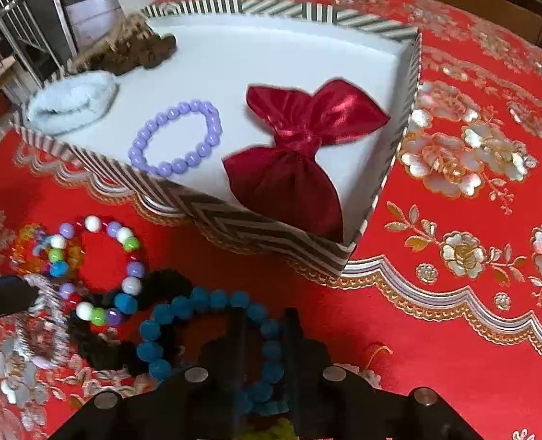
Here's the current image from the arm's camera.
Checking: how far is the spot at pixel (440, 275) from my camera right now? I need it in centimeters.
13.2 centimeters.

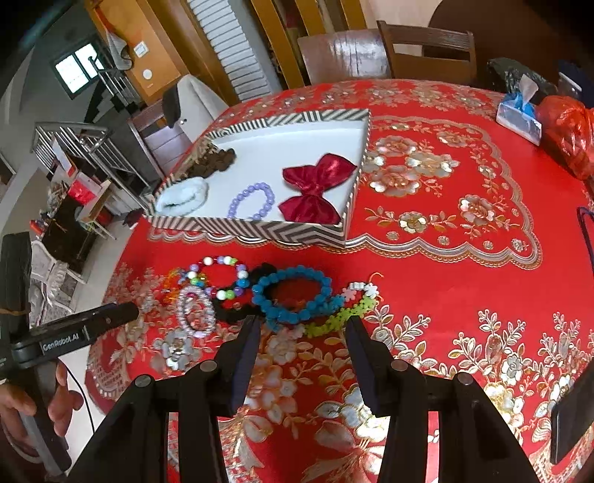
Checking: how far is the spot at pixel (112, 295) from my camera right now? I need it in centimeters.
30.0 centimeters.

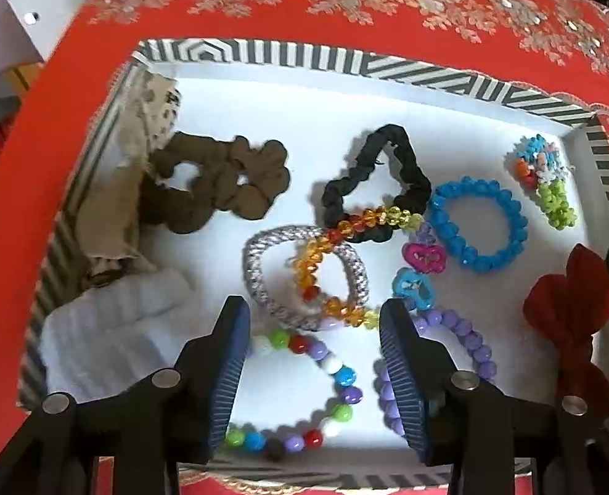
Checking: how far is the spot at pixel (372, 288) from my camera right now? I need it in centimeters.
19.0 centimeters.

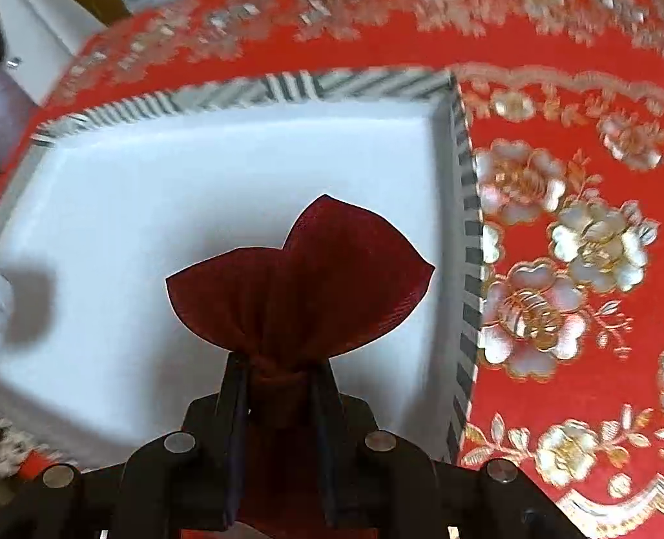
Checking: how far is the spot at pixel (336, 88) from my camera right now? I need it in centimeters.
21.2 centimeters.

